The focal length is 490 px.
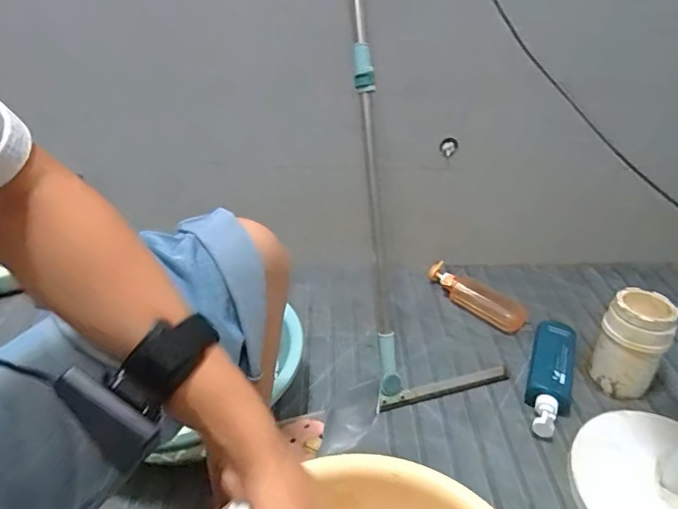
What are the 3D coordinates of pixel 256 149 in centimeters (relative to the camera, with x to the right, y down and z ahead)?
(-18.4, -23.7, 111.3)

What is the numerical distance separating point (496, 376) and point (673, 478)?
30.8 cm

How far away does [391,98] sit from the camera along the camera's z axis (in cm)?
111.2

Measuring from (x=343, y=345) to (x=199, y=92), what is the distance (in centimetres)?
61.9

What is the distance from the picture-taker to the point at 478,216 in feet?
3.646

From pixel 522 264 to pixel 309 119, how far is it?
622 millimetres

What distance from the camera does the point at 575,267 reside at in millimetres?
1207

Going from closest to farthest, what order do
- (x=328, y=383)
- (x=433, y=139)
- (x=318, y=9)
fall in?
(x=318, y=9), (x=328, y=383), (x=433, y=139)

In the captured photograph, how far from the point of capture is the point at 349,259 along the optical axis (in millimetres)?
1177

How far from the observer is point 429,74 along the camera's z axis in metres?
0.968

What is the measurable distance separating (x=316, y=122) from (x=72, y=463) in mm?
777

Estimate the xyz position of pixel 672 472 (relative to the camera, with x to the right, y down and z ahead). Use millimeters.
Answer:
(498, 325, 696)

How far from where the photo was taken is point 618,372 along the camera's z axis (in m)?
0.860

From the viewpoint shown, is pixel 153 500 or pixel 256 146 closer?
pixel 153 500

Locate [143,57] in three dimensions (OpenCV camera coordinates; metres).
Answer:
(-0.404, -0.410, 1.037)

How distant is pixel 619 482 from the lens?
0.720 metres

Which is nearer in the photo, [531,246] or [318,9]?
[318,9]

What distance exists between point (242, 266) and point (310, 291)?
64.7cm

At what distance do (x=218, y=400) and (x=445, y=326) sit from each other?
0.800m

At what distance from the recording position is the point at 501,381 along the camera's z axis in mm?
909

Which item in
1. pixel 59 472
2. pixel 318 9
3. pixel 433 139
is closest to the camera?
pixel 59 472

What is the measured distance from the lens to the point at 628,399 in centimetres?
85.8

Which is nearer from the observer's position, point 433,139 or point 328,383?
point 328,383
